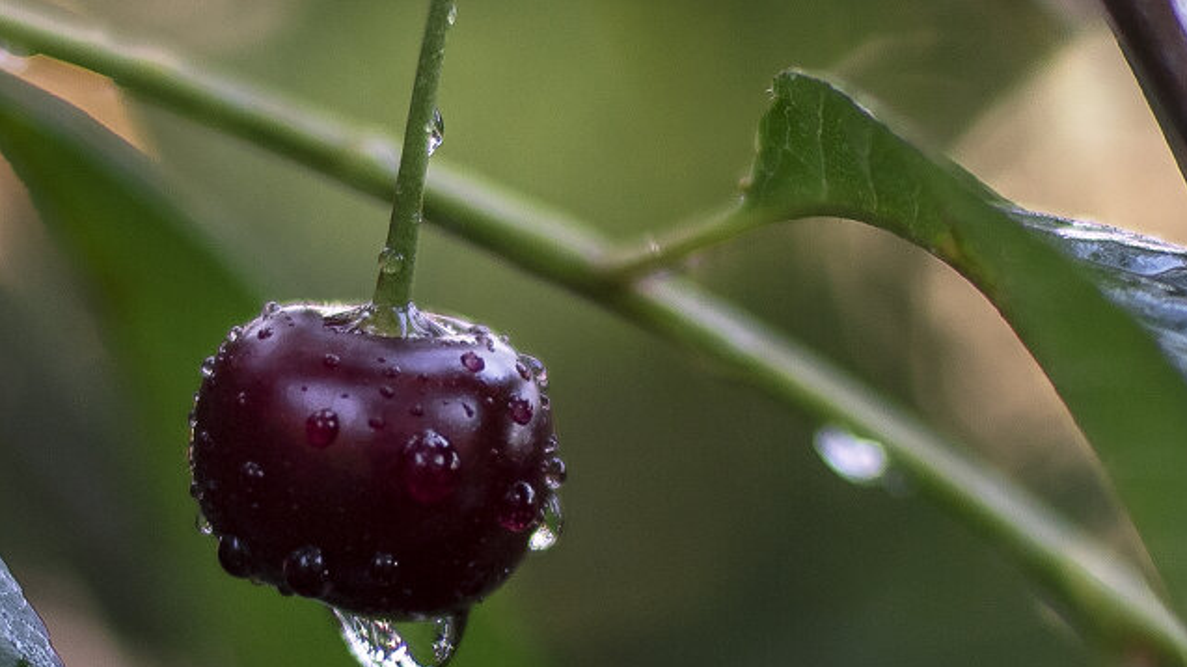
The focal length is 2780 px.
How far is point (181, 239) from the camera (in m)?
0.183
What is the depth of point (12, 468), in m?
0.221
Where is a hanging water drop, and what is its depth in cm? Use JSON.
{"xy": [397, 649], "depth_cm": 14.8}
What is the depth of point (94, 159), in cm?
18.0
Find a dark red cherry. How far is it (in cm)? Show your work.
Pixel: (373, 461)
Endpoints: (196, 435), (556, 487)
Size in the image = √((556 - 196)² + (487 - 435)²) = 364 px
True size ≈ 1.7 cm
Distance = focal length · true size / size in the image = 2780 · 1.7 / 364 = 13.0 cm
